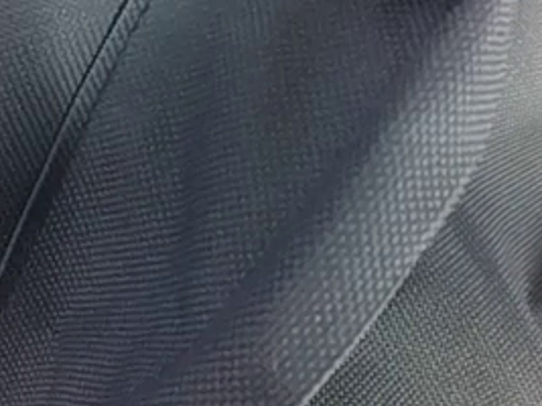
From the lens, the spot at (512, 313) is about 125 millimeters away.
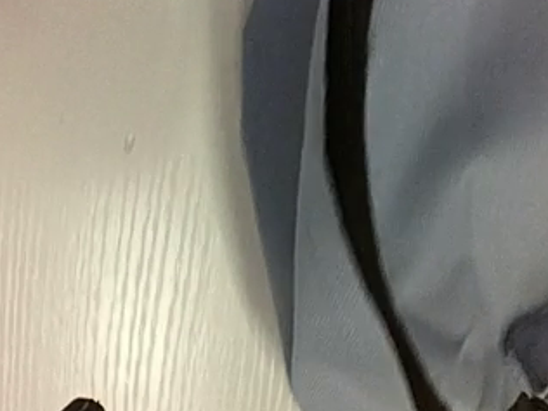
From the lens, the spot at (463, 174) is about 179 millimeters away.
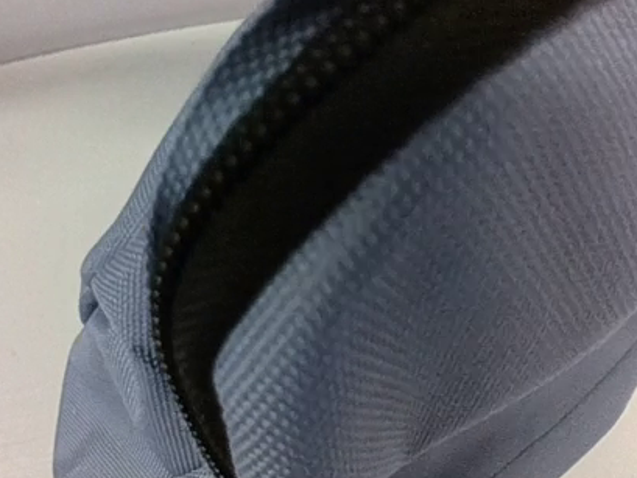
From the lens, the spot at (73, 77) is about 514 millimeters away.
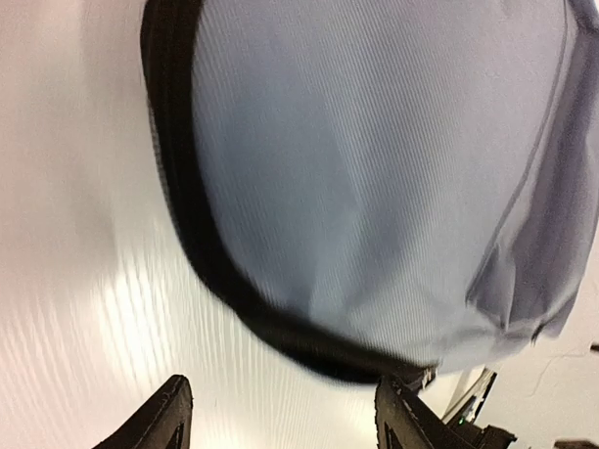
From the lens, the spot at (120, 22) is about 100 millimeters away.
